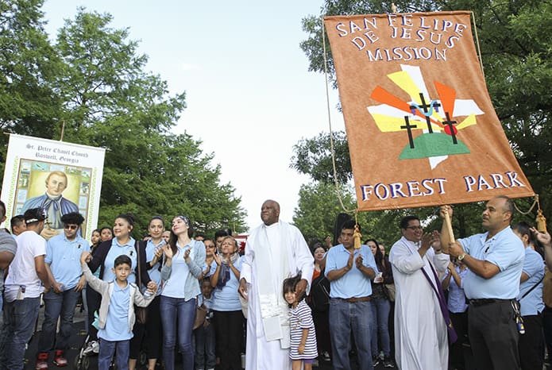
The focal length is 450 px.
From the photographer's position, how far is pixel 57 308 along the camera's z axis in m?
5.93

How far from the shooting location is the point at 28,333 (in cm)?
512

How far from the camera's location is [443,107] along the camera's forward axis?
4785 mm

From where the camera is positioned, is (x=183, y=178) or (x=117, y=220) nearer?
(x=117, y=220)

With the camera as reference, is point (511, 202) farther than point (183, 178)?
No

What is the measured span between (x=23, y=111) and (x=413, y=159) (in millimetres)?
16491

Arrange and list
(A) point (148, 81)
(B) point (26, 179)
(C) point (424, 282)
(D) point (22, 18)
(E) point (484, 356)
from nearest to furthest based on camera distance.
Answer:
(E) point (484, 356) < (C) point (424, 282) < (B) point (26, 179) < (D) point (22, 18) < (A) point (148, 81)

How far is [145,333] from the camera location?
6.14 metres

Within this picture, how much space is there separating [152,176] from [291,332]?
61.1 ft

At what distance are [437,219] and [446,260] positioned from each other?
1165 centimetres

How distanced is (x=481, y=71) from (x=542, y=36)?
186 inches

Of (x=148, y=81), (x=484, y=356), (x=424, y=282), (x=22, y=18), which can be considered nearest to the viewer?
(x=484, y=356)

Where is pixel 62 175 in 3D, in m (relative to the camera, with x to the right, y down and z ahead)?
(-4.82, -0.21, 10.19)

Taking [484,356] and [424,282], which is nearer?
[484,356]

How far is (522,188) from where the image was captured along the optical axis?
177 inches

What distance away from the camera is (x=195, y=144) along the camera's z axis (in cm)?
2686

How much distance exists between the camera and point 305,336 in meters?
4.83

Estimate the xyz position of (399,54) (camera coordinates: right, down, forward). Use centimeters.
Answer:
(136, -143, 495)

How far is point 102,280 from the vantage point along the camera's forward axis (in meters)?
5.46

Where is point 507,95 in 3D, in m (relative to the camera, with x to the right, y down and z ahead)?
(4.75, -1.84, 9.28)

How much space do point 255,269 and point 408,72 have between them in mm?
2778

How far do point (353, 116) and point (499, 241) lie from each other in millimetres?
1820

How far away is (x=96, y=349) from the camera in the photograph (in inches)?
227
